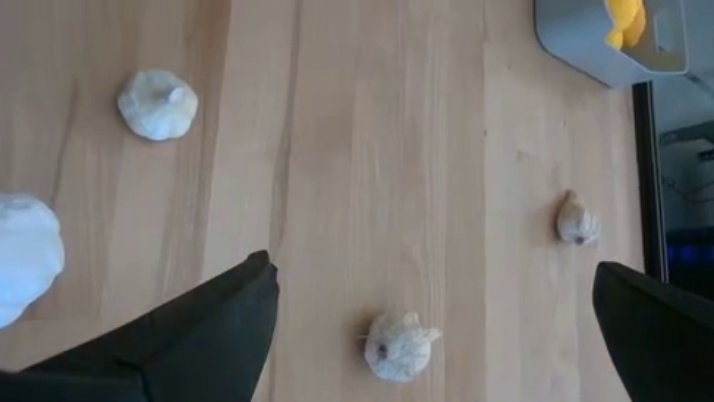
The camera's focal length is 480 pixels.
the whitish garlic bulb located at (398, 352) depth from viewpoint: 293 mm
the whitish garlic bulb located at (398, 352) physical width: 41 mm
